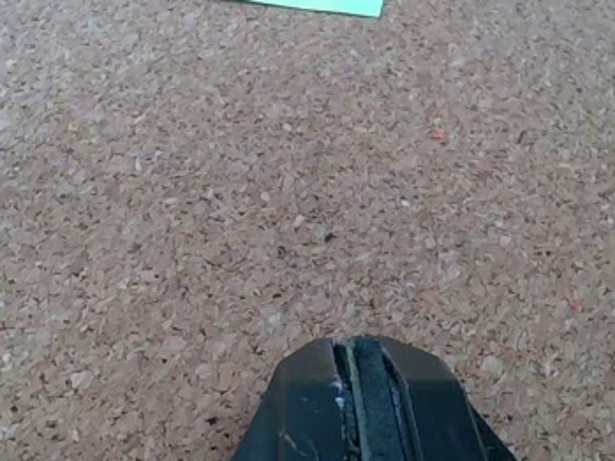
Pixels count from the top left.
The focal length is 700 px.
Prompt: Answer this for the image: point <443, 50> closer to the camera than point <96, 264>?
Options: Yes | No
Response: No

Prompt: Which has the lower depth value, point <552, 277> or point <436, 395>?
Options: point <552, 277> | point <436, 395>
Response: point <436, 395>

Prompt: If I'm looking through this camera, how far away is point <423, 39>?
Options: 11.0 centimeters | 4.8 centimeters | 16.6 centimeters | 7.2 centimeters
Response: 16.6 centimeters

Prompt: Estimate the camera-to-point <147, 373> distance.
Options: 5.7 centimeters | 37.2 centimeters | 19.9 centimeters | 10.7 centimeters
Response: 10.7 centimeters

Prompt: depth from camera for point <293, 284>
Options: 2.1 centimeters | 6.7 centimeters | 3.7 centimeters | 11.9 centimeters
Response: 11.9 centimeters

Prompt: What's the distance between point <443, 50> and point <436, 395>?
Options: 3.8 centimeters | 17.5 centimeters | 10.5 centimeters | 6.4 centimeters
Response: 10.5 centimeters

